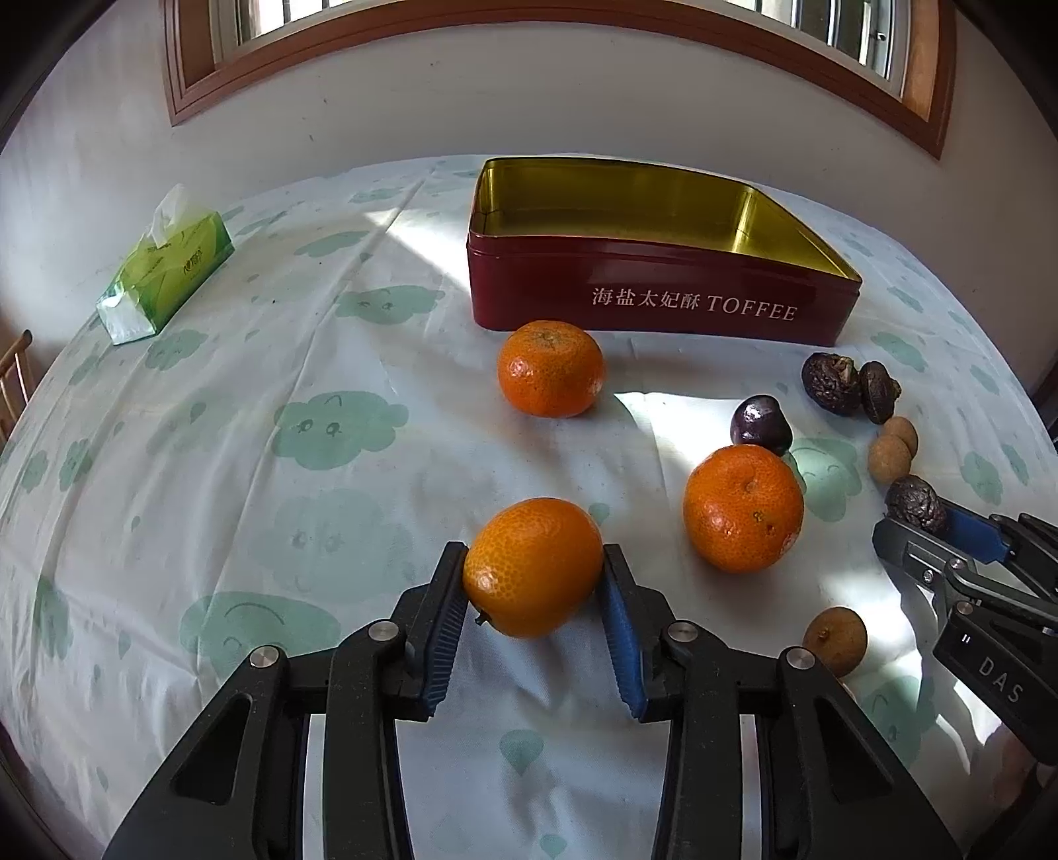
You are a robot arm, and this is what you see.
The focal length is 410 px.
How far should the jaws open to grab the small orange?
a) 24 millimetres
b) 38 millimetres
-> b
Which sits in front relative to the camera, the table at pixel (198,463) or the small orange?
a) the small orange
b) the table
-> a
